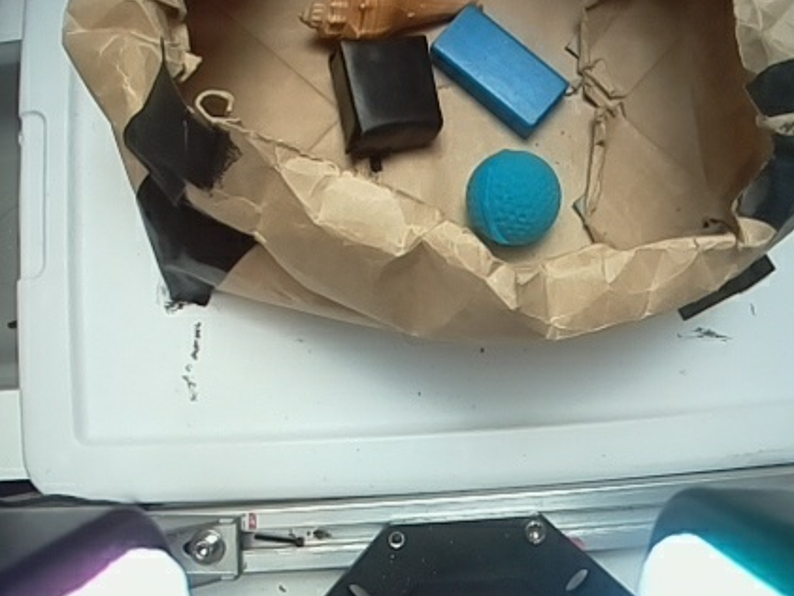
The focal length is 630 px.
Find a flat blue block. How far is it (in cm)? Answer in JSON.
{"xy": [498, 70], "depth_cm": 28.7}
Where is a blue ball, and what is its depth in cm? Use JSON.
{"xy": [515, 198], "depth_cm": 26.6}
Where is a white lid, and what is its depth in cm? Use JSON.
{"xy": [442, 402], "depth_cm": 28.5}
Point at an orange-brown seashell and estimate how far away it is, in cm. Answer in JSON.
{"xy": [380, 2], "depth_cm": 27.6}
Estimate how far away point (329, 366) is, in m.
0.29
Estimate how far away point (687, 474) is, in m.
0.28
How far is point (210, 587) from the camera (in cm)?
27.9
